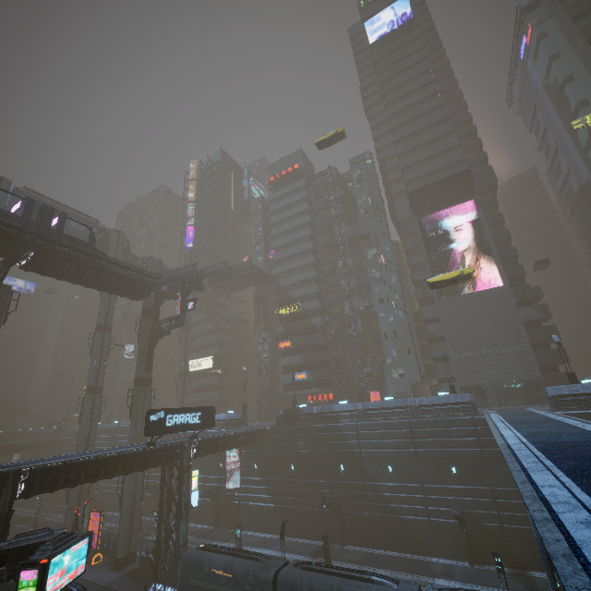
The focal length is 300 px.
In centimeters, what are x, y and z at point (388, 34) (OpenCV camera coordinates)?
(1833, -5153, 5838)

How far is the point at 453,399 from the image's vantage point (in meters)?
30.9

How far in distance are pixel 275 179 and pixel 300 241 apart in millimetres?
17129

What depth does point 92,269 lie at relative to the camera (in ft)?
99.6

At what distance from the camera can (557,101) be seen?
55.6 metres

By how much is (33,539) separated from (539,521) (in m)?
20.2

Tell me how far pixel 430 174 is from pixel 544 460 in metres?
47.2

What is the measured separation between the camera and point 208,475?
4306 cm

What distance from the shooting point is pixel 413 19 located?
5616 cm

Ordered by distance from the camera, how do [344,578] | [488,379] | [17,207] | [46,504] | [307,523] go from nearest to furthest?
[344,578] < [17,207] < [307,523] < [488,379] < [46,504]

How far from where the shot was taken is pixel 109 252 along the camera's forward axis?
1922 inches

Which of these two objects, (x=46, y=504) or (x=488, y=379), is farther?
(x=46, y=504)

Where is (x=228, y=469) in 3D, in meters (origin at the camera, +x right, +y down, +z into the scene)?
(-9.38, 24.39, 41.41)

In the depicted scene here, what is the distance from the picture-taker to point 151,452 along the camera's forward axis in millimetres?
25703

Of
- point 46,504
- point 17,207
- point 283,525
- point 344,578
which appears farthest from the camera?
point 46,504

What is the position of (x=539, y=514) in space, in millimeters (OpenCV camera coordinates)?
(4226, 3795, 5113)

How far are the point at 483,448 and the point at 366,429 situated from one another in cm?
1131

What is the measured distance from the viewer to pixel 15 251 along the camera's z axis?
26.5 meters

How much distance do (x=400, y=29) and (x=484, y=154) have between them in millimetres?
31598

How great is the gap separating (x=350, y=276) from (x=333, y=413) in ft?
83.8

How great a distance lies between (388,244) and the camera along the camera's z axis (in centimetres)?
5188

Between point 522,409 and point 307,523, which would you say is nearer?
point 522,409
